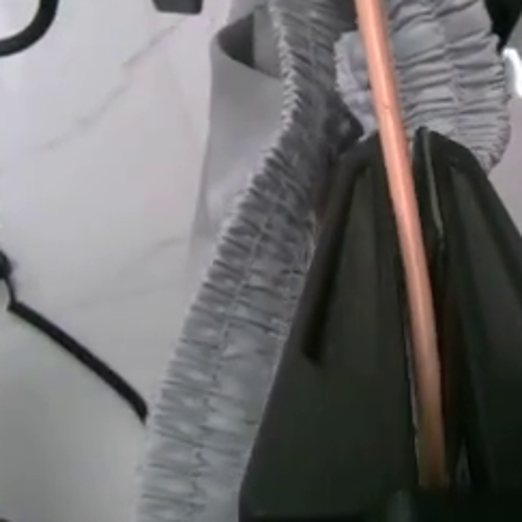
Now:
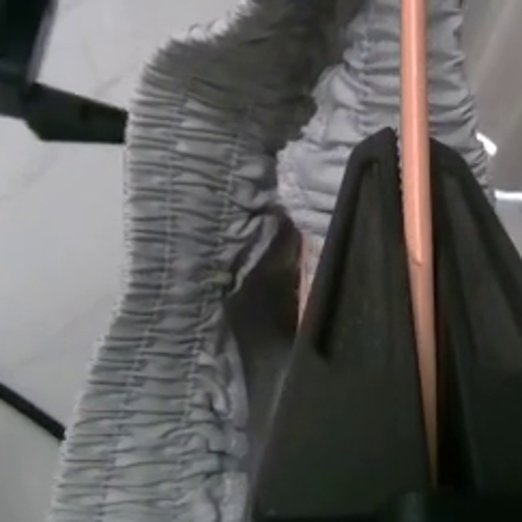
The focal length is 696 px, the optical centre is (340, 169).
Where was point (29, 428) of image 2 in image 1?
[79, 369]
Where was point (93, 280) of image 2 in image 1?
[145, 227]
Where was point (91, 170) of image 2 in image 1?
[151, 118]
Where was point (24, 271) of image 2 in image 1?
[79, 215]
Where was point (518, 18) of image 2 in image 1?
out of view
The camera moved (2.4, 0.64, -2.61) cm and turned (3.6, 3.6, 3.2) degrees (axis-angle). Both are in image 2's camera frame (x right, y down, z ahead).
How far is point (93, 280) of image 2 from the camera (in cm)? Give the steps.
In image 1: (145, 227)
Lens distortion: small
Corrected for the turn = (145, 227) rotated by (-3.6, -3.6, -3.2) degrees = (100, 285)
Parallax in x = 100 - 93 = 7 px, too small to triangulate
Estimated depth: about 132.0 cm
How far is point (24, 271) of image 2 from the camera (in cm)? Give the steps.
In image 1: (79, 215)
Lens distortion: small
Corrected for the turn = (79, 215) rotated by (-3.6, -3.6, -3.2) degrees = (30, 277)
Parallax in x = 30 - 24 = 6 px, too small to triangulate
Estimated depth: about 129.2 cm
